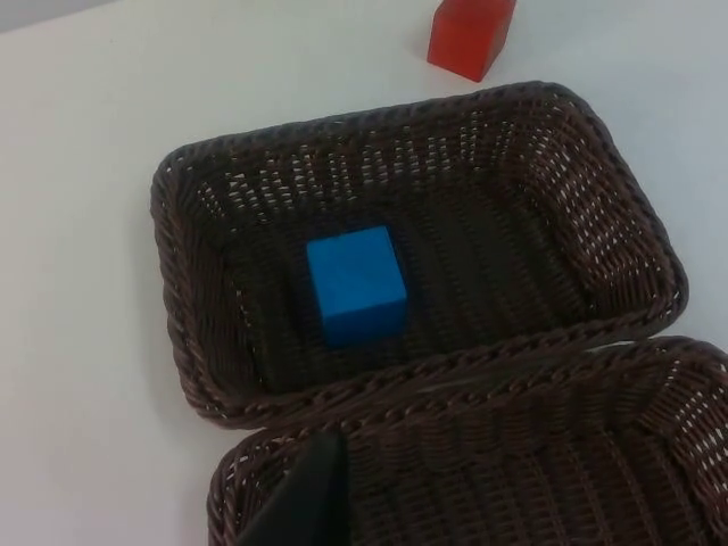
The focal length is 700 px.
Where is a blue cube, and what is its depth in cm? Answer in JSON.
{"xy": [355, 286], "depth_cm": 39.5}
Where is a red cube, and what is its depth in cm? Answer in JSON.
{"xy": [469, 34], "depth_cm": 53.6}
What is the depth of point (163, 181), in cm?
42.3
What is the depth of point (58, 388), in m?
0.425
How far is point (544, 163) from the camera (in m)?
0.490
